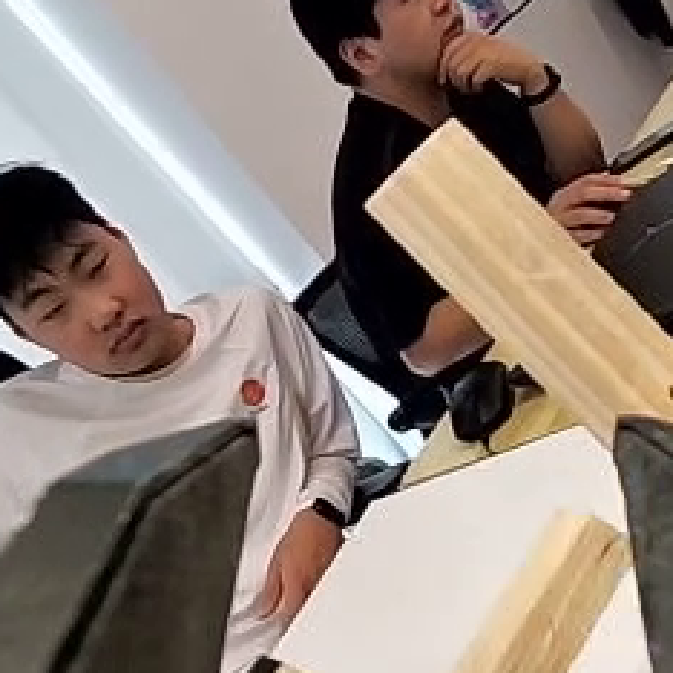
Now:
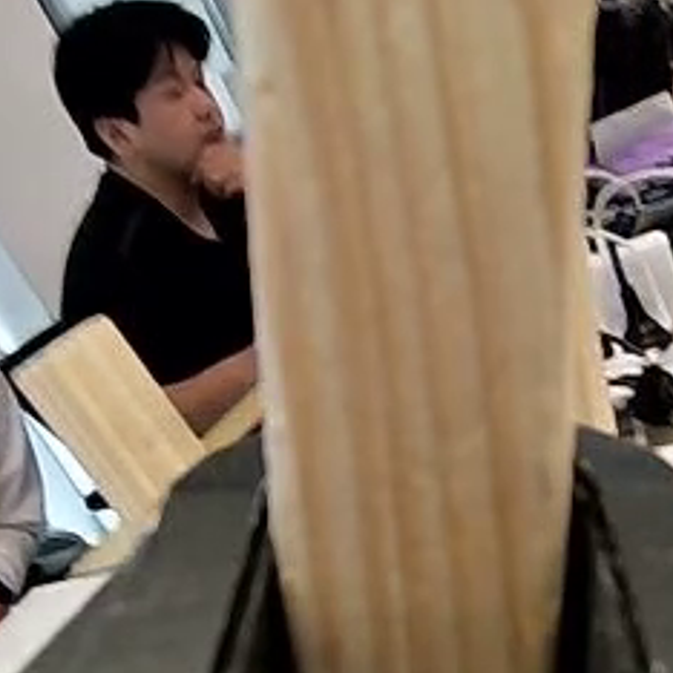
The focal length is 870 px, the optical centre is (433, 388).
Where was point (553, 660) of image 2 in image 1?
moved
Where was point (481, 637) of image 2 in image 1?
moved
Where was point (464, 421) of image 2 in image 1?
moved
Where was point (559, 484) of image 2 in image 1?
moved
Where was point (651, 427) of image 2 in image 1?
out of view
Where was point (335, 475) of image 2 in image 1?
moved
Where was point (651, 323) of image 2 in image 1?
out of view
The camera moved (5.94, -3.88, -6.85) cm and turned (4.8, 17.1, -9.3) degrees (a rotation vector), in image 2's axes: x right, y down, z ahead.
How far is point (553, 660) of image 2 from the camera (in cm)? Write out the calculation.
In image 1: it moved, so can't triangulate
Estimated depth ≈ 7.2 cm
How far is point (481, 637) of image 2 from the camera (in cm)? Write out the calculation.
In image 1: it moved, so can't triangulate
Estimated depth ≈ 7.1 cm
